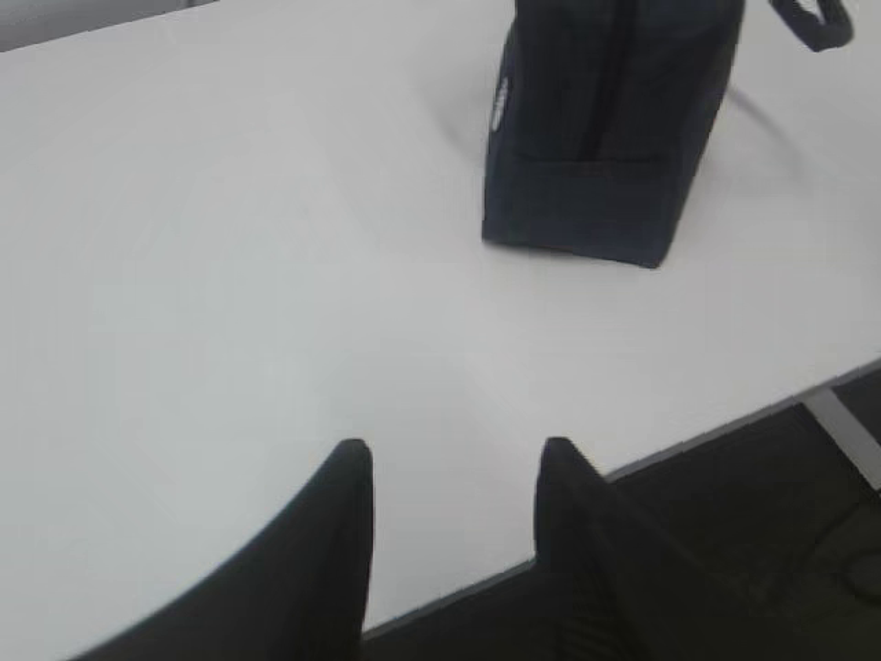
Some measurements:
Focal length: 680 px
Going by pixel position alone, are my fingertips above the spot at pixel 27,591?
Yes.
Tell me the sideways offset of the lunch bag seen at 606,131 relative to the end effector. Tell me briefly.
0.081 metres to the right, roughly.
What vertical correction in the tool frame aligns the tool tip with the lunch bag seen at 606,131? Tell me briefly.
0.035 metres up relative to the gripper axis.
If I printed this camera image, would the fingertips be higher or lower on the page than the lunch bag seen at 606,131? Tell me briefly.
In the camera image, the fingertips appear lower than the lunch bag seen at 606,131.
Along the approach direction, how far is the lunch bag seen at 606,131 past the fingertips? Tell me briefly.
About 0.262 metres.
